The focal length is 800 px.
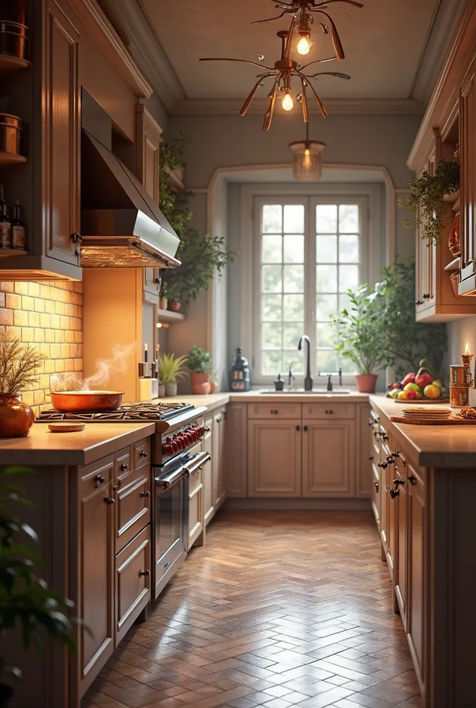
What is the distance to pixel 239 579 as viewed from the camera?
4293 mm

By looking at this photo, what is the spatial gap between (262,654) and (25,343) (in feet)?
5.64

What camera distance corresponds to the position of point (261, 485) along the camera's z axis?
6.14 meters

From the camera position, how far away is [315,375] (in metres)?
6.89

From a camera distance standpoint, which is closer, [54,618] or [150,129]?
[54,618]

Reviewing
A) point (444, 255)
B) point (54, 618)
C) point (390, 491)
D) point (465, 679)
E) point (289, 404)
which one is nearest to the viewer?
point (54, 618)

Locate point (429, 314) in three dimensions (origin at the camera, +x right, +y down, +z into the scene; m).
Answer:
(1.14, -0.23, 4.76)

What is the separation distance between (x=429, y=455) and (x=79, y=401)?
1.84 m

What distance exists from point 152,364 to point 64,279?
1.52 meters

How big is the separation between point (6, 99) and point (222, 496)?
354cm

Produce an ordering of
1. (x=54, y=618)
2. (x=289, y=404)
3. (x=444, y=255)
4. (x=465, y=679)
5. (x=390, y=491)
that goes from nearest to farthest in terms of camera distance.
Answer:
1. (x=54, y=618)
2. (x=465, y=679)
3. (x=390, y=491)
4. (x=444, y=255)
5. (x=289, y=404)

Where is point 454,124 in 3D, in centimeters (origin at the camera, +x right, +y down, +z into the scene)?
(111, -118, 411)

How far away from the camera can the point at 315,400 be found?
6043 millimetres

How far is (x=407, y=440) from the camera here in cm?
286

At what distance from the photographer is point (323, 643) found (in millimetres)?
3314

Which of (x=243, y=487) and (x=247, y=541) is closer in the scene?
(x=247, y=541)

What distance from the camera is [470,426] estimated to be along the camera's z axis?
3539 mm

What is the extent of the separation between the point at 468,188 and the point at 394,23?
1908mm

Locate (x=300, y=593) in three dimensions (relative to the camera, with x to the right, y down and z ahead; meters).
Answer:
(0.31, 1.20, 4.03)

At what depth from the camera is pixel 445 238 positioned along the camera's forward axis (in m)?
4.56

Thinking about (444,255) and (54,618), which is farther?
(444,255)

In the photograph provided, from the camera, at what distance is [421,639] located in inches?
105

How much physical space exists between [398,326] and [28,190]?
12.0 ft
